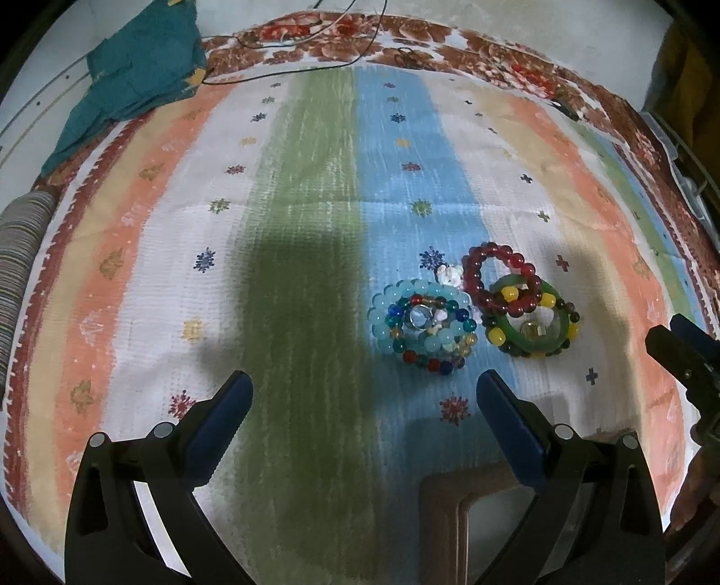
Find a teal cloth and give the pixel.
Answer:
[134, 67]

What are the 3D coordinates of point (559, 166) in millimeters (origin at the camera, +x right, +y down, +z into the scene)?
(295, -198, 309)

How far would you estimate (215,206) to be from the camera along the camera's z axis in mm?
225

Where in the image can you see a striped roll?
(17,269)

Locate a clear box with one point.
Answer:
[450, 517]

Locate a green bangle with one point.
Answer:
[535, 346]

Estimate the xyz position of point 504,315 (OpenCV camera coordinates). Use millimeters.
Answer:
(106, 14, 192)

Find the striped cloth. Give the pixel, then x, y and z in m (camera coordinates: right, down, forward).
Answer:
(314, 224), at (-0.042, -0.061, 0.226)

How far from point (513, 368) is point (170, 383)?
0.254 meters

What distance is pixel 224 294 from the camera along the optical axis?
190 millimetres

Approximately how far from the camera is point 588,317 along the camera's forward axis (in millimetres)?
203

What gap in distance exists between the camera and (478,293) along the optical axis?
0.657 ft

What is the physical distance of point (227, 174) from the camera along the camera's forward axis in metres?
0.246

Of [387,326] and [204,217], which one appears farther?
[204,217]

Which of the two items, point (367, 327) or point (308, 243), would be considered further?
point (308, 243)

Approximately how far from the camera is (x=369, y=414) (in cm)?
16.3

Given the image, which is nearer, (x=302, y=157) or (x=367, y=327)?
(x=367, y=327)

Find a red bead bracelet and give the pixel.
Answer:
[476, 269]

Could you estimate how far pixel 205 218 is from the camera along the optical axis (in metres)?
0.219

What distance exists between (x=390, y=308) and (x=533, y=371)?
12.5 centimetres

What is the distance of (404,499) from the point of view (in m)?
0.139

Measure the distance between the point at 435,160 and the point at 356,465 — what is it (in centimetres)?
29.8

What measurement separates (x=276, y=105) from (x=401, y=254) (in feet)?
0.992
